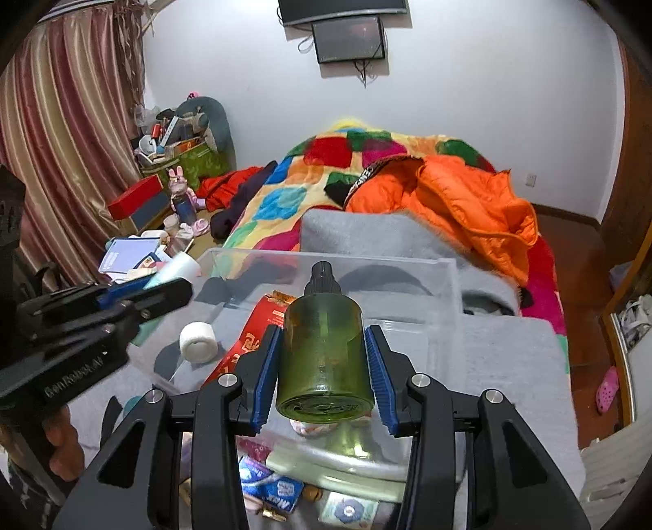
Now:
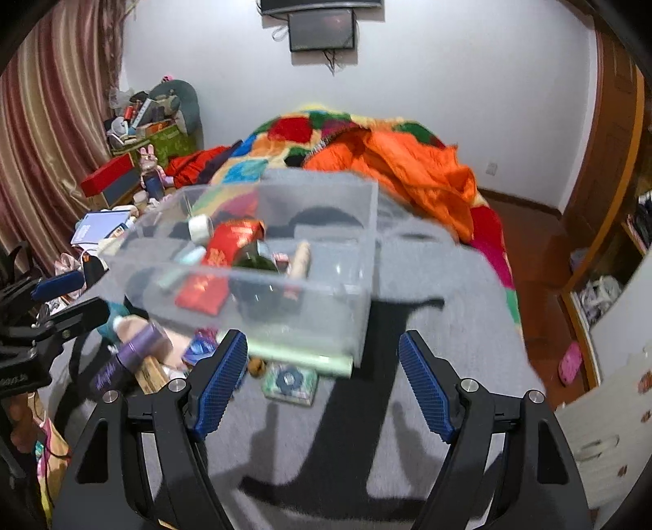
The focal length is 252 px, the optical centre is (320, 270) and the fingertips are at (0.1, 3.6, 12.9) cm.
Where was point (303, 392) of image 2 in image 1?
[362, 522]
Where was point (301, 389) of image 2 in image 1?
[361, 520]
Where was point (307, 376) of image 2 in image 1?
[367, 507]
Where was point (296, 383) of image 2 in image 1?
[356, 515]
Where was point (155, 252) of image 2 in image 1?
[183, 322]
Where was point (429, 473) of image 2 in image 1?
out of view
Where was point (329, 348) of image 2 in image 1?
[397, 480]
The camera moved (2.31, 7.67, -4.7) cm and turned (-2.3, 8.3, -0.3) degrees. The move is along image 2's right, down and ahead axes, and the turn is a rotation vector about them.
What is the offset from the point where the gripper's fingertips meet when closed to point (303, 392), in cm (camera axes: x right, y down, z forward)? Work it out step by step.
Same point in image 1: (362, 522)
Lens distortion: too large to triangulate
Depth ~ 15.5 cm
Right of the camera ~ -1.2 cm
Down from the camera ~ 8.1 cm
From the fingertips = (right, down, depth) - fingertips = (-1.2, 8.1, 15.5) - (0.1, 3.6, 12.9) = (-1.3, 4.5, 2.6) cm
Between the fingers? no
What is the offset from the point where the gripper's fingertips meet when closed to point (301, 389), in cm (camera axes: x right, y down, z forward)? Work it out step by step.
Same point in image 1: (361, 520)
Lens distortion: too large to triangulate
Depth ~ 15.6 cm
Right of the camera ~ -1.3 cm
Down from the camera ~ 8.0 cm
From the fingertips = (right, down, depth) - fingertips = (-1.3, 8.0, 15.6) - (0.1, 3.6, 12.9) = (-1.4, 4.4, 2.7) cm
Between the fingers? no
